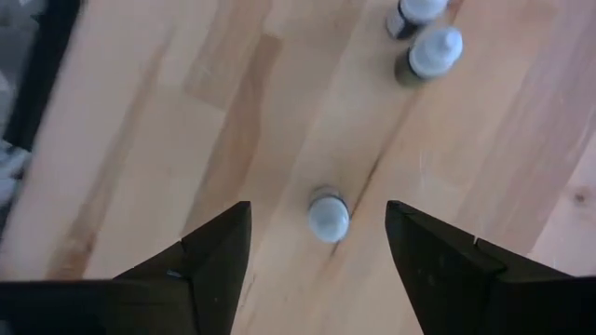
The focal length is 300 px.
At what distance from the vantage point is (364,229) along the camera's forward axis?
0.535 feet

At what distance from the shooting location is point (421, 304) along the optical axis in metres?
0.09

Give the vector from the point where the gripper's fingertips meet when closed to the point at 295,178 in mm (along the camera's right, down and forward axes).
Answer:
(-11, -13, 54)

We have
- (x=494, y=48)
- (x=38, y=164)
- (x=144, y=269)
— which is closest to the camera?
(x=144, y=269)

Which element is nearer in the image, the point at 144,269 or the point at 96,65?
the point at 144,269

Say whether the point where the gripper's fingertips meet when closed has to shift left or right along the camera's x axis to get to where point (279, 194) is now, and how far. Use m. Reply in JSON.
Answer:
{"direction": "left", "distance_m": 0.019}

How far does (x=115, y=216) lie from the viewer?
0.562 ft

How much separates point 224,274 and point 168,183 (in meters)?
0.11

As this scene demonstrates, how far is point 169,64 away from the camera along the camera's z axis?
0.531 ft

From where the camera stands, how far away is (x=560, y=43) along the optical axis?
0.491 feet

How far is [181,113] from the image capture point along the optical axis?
0.16 metres

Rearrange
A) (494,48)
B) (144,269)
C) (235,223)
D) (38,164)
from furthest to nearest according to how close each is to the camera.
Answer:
(38,164)
(494,48)
(235,223)
(144,269)

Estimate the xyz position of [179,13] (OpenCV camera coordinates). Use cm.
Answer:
(-6.2, -8.2, 15.9)

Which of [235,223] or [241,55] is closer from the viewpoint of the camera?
[235,223]

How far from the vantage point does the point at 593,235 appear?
0.16m

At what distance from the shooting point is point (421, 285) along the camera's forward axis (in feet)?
0.28

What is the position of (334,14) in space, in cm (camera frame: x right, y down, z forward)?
(2.0, -7.9, 15.5)

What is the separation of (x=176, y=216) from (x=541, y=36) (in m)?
0.21

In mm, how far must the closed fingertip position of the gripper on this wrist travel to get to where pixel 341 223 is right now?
18

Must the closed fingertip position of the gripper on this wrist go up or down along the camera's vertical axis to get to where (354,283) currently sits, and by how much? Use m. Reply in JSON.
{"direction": "down", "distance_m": 0.046}

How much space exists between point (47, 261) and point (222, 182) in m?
0.12

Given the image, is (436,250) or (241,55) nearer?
(436,250)

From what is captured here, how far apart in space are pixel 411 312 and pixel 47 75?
0.790 feet

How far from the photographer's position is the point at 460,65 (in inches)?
6.03

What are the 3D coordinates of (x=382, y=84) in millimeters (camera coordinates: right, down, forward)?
(45, -43, 156)

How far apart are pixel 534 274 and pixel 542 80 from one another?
137mm

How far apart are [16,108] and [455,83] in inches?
9.50
